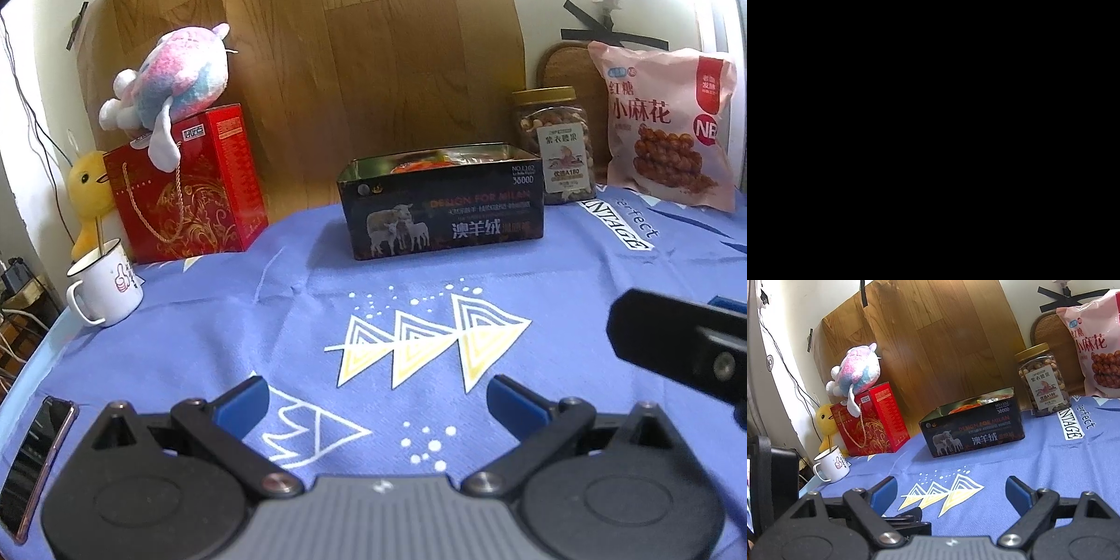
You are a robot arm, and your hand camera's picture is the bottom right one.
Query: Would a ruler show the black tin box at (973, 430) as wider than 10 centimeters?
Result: yes
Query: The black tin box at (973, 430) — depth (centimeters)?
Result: 39.4 centimeters
